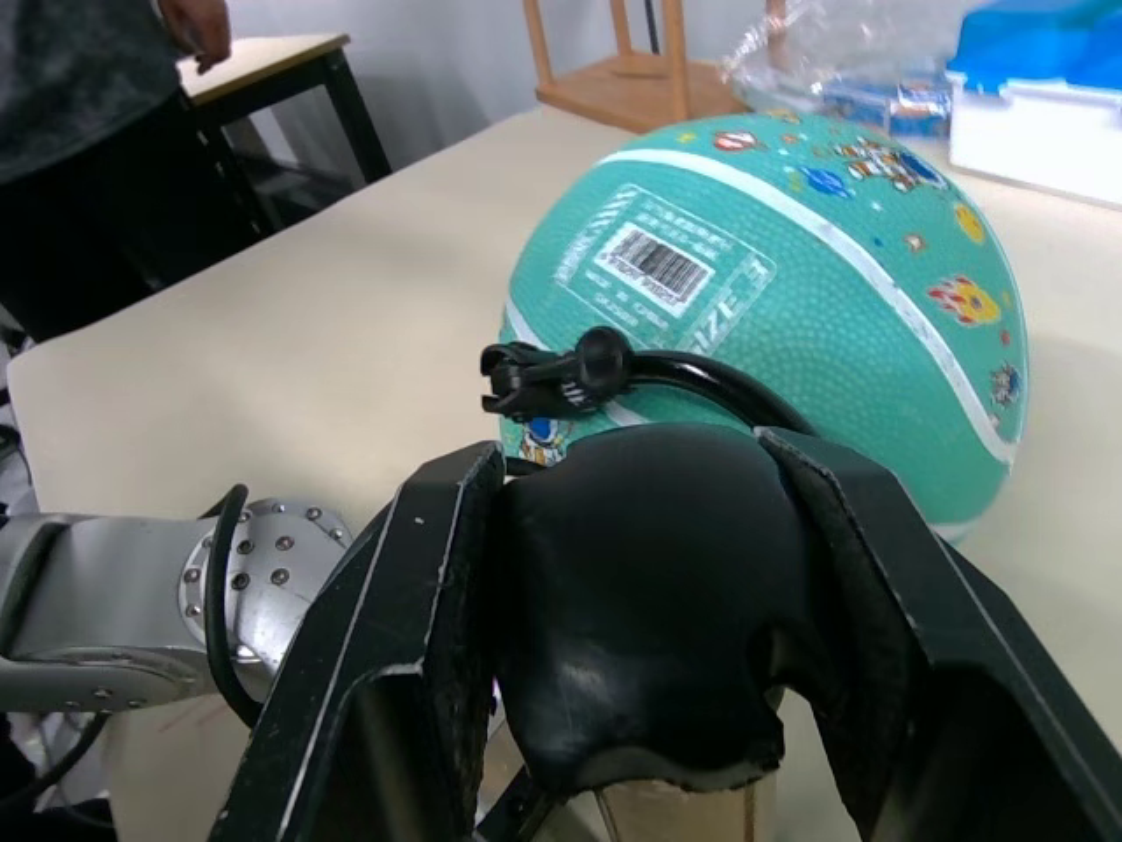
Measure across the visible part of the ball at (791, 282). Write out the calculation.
Actual span ~ 14.7 cm
Endpoints: (574, 186), (1026, 386)
Apparent span = sqrt((1026 - 574)**2 + (386 - 186)**2) = 494 px
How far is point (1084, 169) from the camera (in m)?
0.400
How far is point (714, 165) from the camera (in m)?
0.188
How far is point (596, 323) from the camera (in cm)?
18.5
